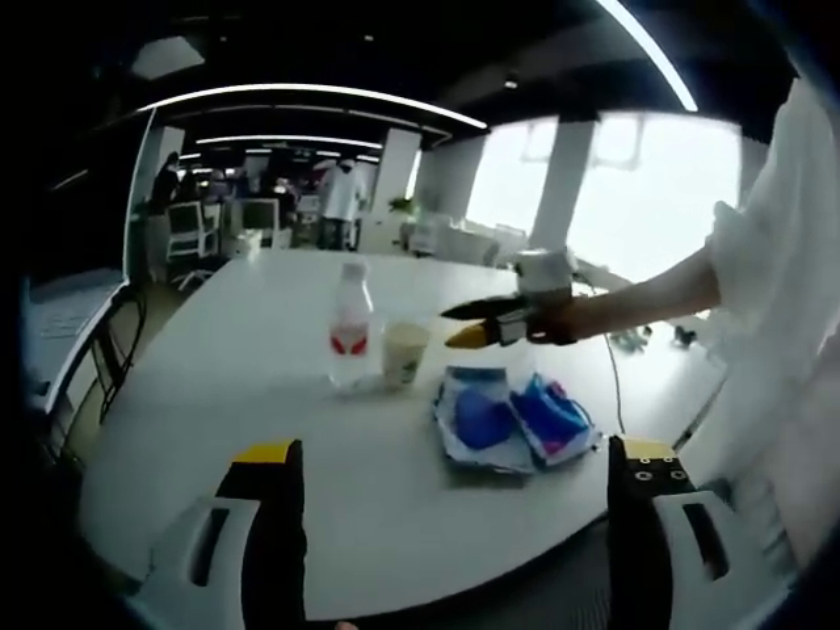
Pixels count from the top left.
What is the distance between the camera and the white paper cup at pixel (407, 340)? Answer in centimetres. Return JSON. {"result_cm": 39.3}
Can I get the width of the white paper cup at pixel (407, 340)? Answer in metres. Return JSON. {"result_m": 0.052}
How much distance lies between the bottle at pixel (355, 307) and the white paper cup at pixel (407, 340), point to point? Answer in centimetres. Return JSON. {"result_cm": 10.1}
